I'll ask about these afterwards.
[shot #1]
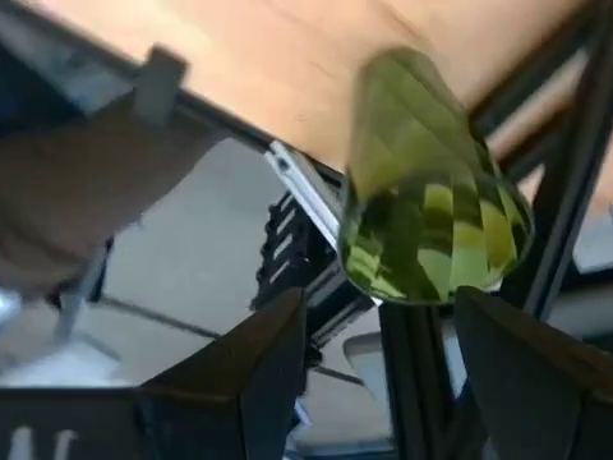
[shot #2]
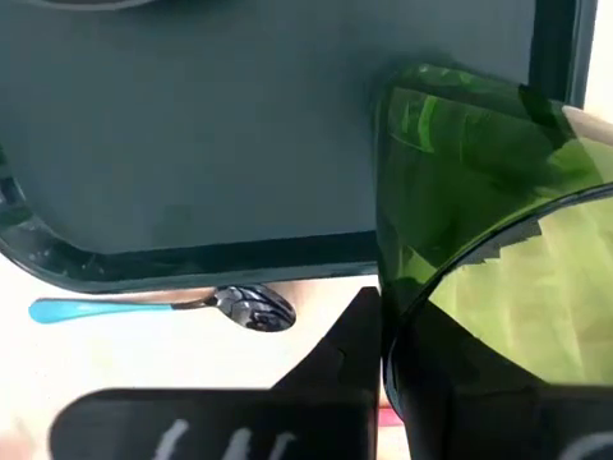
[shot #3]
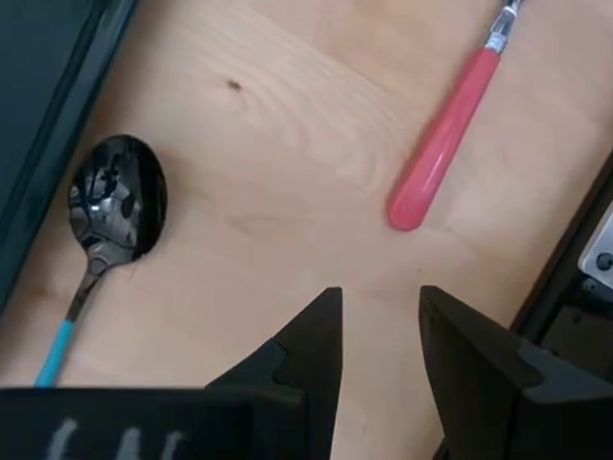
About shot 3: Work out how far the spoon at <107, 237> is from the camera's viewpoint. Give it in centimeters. approximately 18.1 cm
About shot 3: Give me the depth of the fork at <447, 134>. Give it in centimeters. approximately 18.9 cm
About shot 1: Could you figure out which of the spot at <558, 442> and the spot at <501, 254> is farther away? the spot at <501, 254>
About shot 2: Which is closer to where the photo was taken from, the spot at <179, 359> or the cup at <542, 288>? the cup at <542, 288>
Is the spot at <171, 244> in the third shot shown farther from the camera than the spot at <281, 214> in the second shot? no
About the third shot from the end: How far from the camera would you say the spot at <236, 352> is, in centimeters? approximately 7.0 cm
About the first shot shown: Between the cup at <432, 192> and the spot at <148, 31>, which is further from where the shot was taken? the spot at <148, 31>
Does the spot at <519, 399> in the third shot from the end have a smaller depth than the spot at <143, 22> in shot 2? yes
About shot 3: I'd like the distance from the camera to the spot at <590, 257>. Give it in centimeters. approximately 18.8 cm
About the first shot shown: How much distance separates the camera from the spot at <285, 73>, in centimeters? approximately 29.4 cm
